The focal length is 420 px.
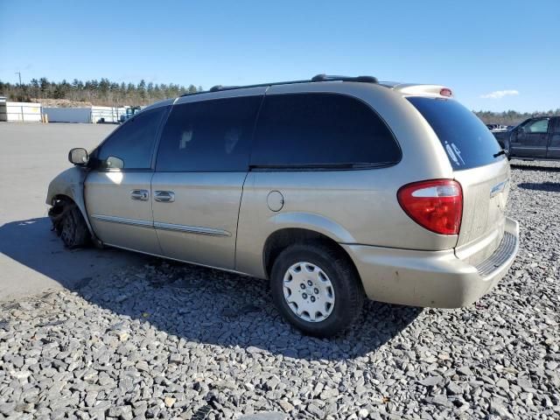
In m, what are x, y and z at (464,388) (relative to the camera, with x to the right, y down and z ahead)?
(1.15, 1.11, 2.64)

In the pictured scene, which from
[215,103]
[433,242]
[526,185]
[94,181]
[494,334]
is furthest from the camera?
[526,185]

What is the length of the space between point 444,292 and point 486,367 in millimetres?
627

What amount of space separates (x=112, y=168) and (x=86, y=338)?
6.65 feet

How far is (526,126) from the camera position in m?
15.0

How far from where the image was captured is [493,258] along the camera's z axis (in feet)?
10.6

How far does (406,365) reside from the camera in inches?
114

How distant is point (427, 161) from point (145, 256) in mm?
3703

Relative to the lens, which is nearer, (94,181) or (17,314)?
(17,314)

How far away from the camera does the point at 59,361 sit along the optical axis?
9.55ft

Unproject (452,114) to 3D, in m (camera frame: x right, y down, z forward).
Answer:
(1.33, -0.74, 3.25)

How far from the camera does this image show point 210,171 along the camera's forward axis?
145 inches

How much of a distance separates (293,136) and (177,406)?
2017mm

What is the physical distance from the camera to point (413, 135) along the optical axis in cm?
277

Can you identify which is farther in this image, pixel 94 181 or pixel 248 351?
pixel 94 181

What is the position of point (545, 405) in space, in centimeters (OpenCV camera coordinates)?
(155, 114, 246)

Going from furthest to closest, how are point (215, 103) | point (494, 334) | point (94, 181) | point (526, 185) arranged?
point (526, 185) → point (94, 181) → point (215, 103) → point (494, 334)

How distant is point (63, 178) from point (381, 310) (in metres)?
4.12

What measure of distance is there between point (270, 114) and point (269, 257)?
1.18 m

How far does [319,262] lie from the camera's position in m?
3.08

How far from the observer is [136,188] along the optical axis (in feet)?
14.0

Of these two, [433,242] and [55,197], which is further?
[55,197]

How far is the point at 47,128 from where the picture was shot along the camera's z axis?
4012 cm
